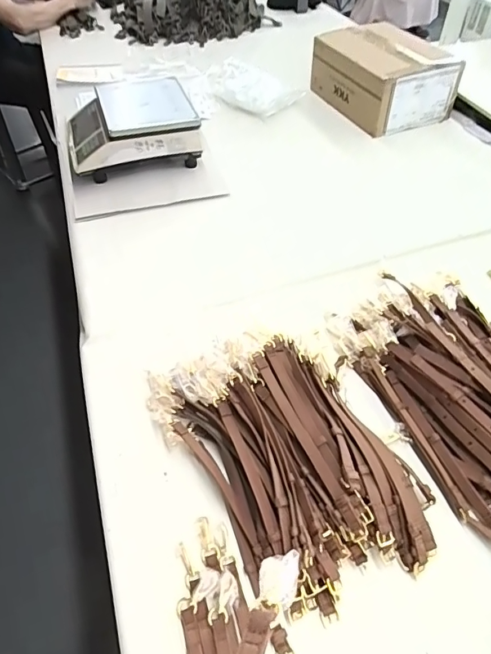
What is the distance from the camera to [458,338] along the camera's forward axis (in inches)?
28.52

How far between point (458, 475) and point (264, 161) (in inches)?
34.04

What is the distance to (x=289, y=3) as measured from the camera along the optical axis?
69.96 inches

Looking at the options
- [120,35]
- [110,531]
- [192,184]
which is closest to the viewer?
[110,531]

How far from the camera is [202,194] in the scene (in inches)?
41.42

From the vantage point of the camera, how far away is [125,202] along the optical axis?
1011mm

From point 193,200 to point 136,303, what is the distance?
0.313m

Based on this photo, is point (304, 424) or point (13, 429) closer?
point (304, 424)

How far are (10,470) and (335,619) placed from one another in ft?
5.286

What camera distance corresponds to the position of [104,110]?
1047mm

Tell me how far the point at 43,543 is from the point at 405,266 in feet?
5.718

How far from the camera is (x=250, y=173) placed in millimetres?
1115

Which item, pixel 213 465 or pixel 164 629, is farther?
pixel 213 465

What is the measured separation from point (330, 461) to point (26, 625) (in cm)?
174.1

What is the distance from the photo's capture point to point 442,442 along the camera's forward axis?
65.2 centimetres

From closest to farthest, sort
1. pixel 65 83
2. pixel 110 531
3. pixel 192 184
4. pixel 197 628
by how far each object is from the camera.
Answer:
pixel 197 628
pixel 110 531
pixel 192 184
pixel 65 83

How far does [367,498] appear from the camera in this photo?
1.880 ft

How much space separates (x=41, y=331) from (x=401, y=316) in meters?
1.447

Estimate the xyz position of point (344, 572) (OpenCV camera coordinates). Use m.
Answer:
(0.124, 0.308, 0.556)

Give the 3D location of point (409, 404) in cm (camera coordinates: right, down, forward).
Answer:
(26.0, 12.3, 70.2)

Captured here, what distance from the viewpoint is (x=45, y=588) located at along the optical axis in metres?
1.747

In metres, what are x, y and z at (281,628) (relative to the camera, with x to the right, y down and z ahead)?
(0.042, 0.354, 0.520)

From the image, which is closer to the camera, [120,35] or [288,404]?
[288,404]
